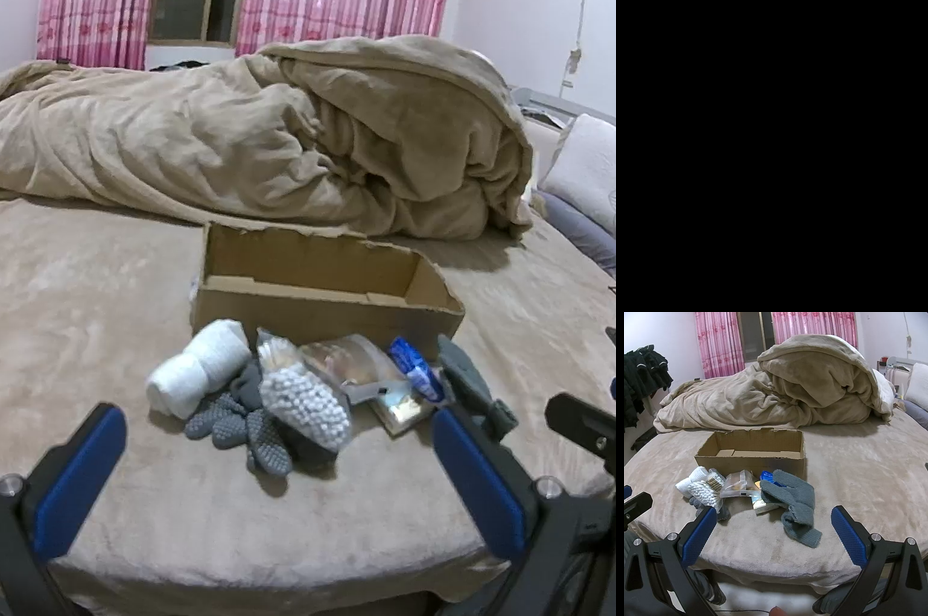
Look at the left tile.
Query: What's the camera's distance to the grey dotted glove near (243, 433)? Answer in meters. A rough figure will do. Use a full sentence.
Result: The depth of the grey dotted glove near (243, 433) is 0.26 m.
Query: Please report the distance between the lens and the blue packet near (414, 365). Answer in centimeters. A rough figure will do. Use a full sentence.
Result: In this image, the depth of the blue packet near (414, 365) is roughly 29 cm.
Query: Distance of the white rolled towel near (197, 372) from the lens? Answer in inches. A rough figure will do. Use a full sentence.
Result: From the viewpoint of this photo, the white rolled towel near (197, 372) is 10 in away.
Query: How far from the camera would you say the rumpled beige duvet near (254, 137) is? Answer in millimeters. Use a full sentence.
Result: The estimated depth of the rumpled beige duvet near (254, 137) from the camera is 479 mm.
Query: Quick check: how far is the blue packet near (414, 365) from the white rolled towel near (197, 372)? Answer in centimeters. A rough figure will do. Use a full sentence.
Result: Measured in 3D, the distance from the blue packet near (414, 365) to the white rolled towel near (197, 372) is 17 cm.
